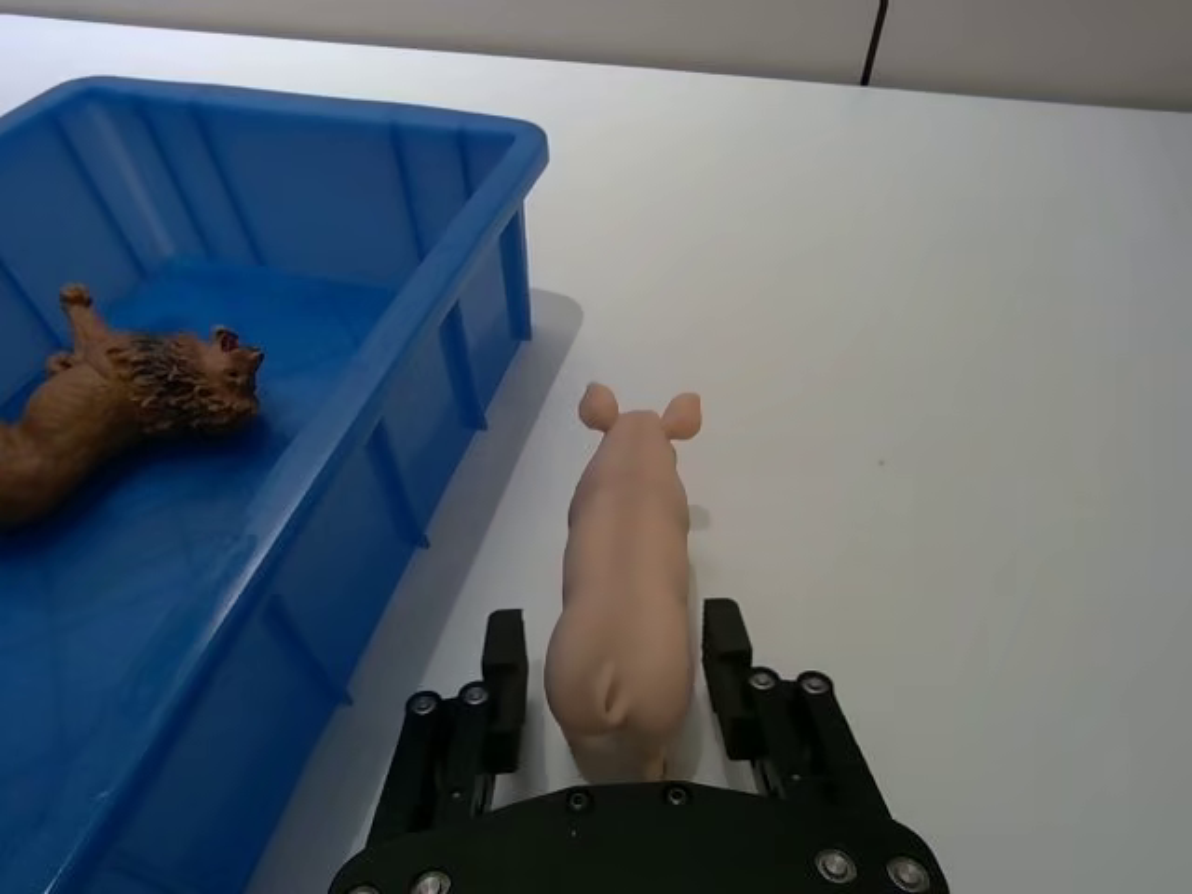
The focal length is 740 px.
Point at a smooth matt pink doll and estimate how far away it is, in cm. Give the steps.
Pixel: (624, 559)
Opposite edges: (563, 579), (689, 593)
Size in pixels = √((689 - 563)² + (593 - 579)²) = 127 px
Actual size ≈ 2.8 cm
Depth = focal length · actual size / size in pixels = 740 · 2.8 / 127 = 16.3 cm
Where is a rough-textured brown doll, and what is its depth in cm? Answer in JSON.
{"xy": [110, 401], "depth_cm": 21.4}
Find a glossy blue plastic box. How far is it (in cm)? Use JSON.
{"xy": [401, 466], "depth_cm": 18.5}
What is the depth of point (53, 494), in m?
0.21
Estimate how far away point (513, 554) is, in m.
0.21
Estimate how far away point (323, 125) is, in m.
0.24
